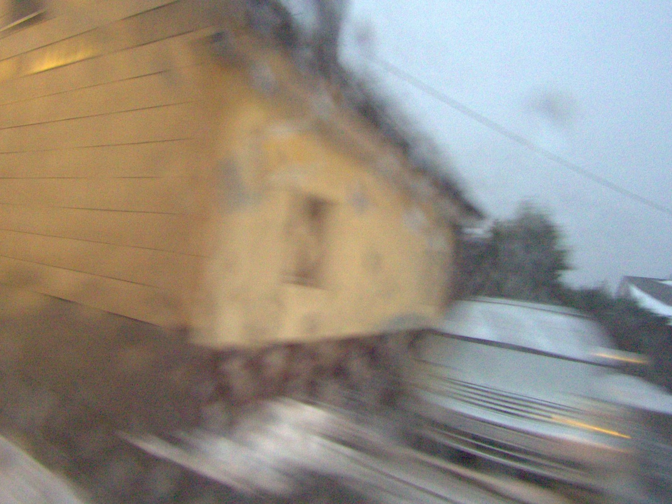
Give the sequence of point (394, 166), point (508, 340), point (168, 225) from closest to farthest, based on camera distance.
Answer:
point (168, 225) < point (508, 340) < point (394, 166)

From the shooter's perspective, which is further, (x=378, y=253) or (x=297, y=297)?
(x=378, y=253)

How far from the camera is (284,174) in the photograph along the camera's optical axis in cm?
303

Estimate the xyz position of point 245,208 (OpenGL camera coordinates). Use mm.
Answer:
(-788, 369, -3616)

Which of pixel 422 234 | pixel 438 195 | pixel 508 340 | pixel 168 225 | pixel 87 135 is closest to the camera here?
pixel 168 225

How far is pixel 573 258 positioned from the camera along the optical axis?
35.9 ft

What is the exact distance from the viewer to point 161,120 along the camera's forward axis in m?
3.12

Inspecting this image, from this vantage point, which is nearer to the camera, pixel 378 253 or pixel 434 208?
pixel 378 253

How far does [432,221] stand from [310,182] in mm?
5541

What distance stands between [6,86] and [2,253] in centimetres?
176

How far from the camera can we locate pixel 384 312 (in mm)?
6374

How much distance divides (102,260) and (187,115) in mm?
1359

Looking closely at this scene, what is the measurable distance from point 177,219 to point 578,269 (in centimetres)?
1093

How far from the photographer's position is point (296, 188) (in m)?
3.14

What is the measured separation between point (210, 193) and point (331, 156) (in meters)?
1.95

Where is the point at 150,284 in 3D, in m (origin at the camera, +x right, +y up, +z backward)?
(-1.35, -0.23, -2.96)

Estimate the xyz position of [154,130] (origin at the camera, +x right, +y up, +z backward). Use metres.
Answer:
(-1.38, 0.89, -3.12)

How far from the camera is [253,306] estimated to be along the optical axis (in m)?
3.69

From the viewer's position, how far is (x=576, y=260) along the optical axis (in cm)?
1088

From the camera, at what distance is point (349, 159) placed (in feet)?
16.8

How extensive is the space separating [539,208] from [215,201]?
10033 millimetres

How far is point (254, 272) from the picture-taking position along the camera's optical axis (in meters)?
3.71

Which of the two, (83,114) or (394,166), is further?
(394,166)
